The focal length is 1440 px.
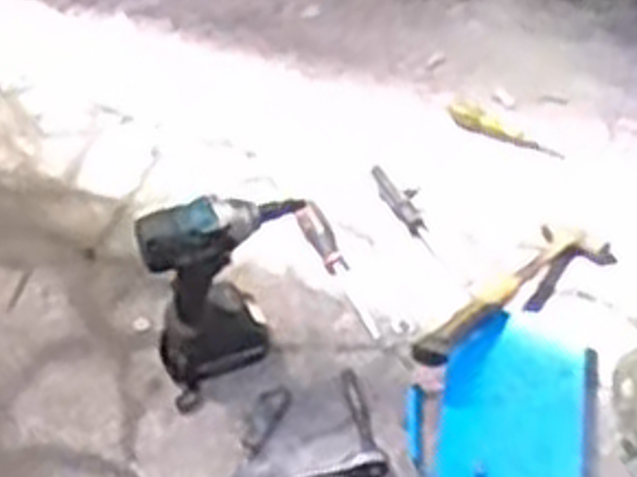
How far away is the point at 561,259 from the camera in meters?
1.651

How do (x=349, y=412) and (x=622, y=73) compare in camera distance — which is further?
(x=622, y=73)

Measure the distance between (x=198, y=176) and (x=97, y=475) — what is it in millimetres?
408

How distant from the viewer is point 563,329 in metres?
1.604

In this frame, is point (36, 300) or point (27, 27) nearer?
point (36, 300)

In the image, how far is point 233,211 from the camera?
4.721ft

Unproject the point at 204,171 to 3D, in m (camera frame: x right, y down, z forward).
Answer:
(-0.140, -0.082, 1.762)

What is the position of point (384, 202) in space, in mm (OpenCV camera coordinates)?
(77, -43, 1706)

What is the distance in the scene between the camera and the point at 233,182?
1748mm

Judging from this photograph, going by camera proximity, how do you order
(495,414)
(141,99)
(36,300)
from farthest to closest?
1. (141,99)
2. (36,300)
3. (495,414)

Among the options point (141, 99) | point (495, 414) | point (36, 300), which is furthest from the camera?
point (141, 99)

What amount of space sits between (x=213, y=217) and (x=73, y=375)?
0.978 feet

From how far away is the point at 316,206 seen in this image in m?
1.695

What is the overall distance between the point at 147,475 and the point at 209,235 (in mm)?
286

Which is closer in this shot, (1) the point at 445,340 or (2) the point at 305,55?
(1) the point at 445,340

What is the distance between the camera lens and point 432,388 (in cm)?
156.5

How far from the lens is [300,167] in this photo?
176.9 cm

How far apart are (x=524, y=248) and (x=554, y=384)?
0.658ft

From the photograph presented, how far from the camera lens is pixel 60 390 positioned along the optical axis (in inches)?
62.66

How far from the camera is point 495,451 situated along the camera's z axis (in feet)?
4.815

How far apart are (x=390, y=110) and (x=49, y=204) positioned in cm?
43.7

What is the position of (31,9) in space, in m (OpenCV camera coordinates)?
(-0.383, -0.305, 1.925)

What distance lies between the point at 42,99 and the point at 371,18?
1.433 ft
